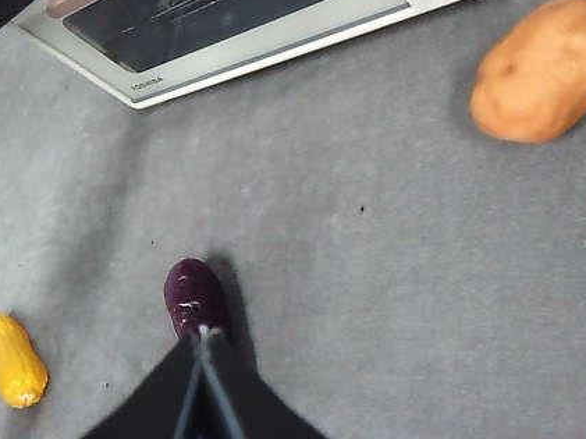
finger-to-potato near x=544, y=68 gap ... 12.2 inches.
